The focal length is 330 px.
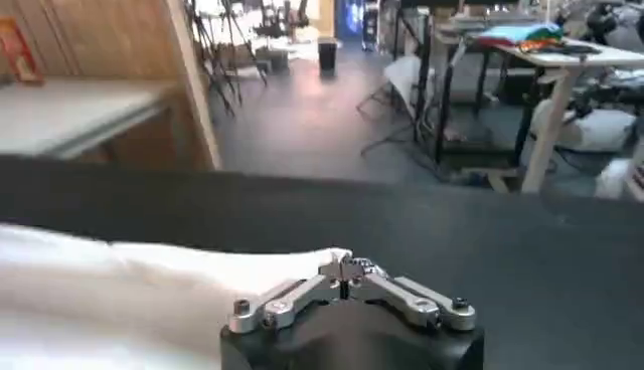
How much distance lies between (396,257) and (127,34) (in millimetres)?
1307

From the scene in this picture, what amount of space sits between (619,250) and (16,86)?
1749 millimetres

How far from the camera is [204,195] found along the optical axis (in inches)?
18.72

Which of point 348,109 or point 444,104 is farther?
point 348,109

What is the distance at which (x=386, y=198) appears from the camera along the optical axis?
1.463 feet

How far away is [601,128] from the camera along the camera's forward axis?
7.153ft

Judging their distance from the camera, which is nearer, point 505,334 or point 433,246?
point 505,334

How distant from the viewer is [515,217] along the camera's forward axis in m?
0.395

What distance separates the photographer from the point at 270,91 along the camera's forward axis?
4206 mm

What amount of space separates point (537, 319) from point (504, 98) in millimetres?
3719

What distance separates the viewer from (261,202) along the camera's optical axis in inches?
17.75

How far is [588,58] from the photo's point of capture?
1114mm

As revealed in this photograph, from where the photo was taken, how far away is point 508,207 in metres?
0.413

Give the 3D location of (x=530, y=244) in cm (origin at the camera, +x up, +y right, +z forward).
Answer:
(-6.0, 22.5, 35.4)

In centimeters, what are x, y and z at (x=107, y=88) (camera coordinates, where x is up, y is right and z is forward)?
(34.5, -74.5, 111.3)

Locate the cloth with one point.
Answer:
(152,293)

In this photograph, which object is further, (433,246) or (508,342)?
(433,246)

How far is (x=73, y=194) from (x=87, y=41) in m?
1.067
